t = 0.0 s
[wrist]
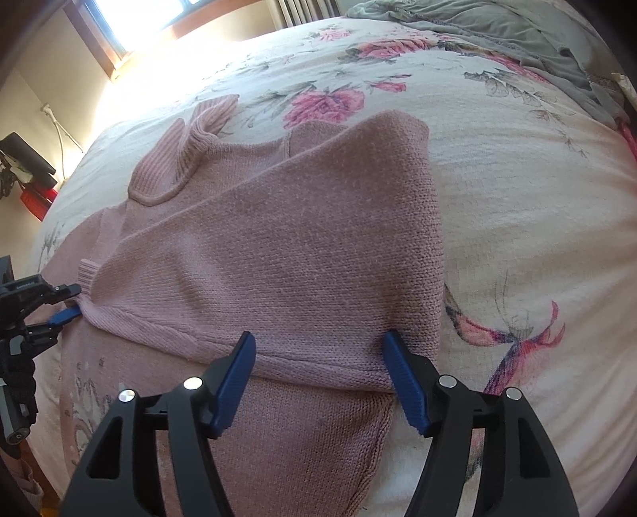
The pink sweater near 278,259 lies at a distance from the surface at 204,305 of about 6.8 cm.
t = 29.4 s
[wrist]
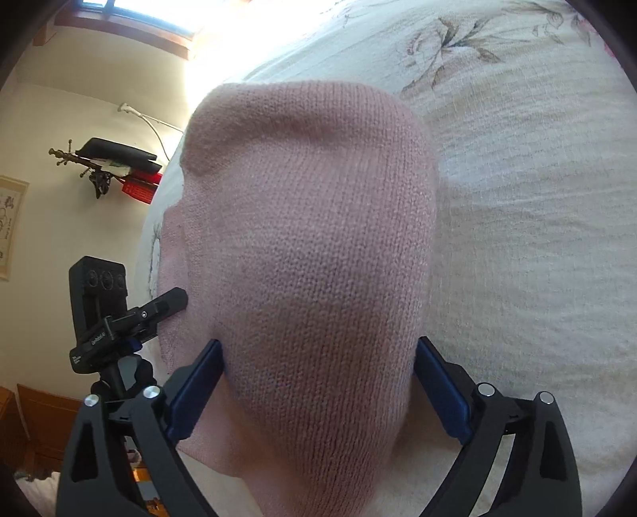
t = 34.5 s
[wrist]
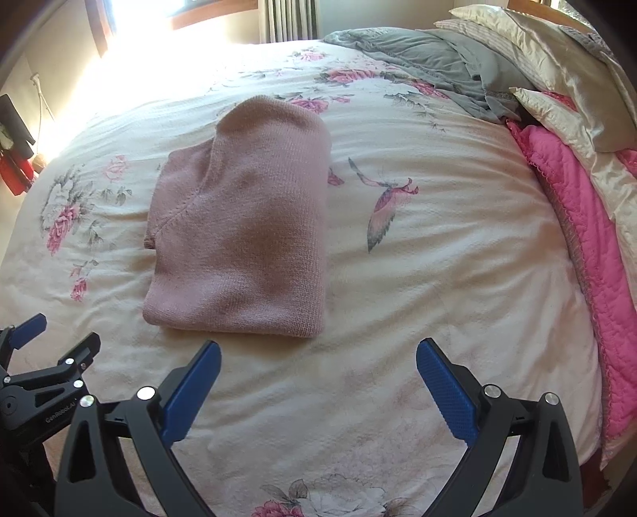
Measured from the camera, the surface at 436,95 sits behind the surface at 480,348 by 16.6 cm.
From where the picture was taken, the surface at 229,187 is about 25.5 cm away.
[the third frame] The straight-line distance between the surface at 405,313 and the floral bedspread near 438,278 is 6.1 cm.
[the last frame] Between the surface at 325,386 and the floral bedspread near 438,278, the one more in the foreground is the surface at 325,386.
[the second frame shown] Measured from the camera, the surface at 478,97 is 8.5 cm away.
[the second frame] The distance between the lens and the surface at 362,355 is 8.5 cm.
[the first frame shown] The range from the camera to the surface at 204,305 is 16.0 cm.
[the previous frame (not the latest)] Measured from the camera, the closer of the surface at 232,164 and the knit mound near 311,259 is the knit mound near 311,259.
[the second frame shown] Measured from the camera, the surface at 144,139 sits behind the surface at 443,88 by 157.6 cm.
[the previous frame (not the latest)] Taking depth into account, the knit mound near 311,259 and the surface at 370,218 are 2.7 cm apart.
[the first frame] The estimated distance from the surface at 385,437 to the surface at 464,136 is 19.6 cm.
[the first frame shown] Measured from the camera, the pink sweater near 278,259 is 14.2 cm away.
